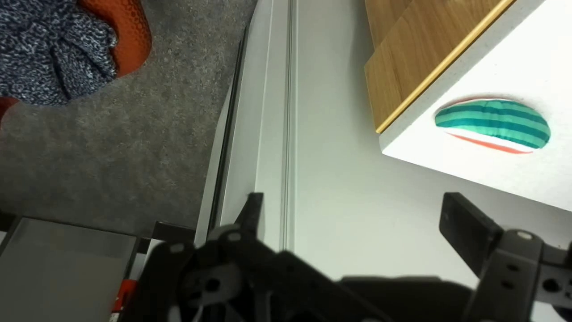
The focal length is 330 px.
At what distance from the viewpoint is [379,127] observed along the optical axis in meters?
0.459

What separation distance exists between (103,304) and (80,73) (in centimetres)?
178.7

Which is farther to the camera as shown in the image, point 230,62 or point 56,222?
point 56,222

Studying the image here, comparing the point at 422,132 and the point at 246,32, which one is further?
the point at 246,32

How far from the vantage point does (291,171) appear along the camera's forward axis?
0.466 metres

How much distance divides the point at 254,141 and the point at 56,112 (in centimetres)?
144.2

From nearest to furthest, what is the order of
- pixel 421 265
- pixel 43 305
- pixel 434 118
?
pixel 434 118, pixel 421 265, pixel 43 305

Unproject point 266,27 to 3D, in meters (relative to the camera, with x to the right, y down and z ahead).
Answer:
(-0.044, -0.280, 0.686)

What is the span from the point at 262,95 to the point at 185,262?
17.83 inches

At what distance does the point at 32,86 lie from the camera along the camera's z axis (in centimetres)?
74.8

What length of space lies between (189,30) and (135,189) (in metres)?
1.163

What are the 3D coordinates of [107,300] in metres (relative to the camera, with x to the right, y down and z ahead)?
(-1.128, 0.874, 2.065)

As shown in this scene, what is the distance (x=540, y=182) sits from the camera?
0.493 metres

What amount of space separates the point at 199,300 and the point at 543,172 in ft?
1.760

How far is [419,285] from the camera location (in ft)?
0.309

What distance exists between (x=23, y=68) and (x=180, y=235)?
1.769 m

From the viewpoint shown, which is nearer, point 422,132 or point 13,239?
point 422,132

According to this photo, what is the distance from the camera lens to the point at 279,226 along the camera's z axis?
41.0 centimetres

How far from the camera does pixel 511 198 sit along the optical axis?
62.0 cm

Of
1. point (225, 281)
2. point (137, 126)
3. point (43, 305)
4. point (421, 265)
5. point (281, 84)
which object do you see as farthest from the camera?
point (43, 305)

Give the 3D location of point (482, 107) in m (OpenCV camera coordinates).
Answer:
(0.210, -0.058, 0.353)

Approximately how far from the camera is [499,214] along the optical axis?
58.1cm

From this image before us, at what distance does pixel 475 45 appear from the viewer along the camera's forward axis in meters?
0.338
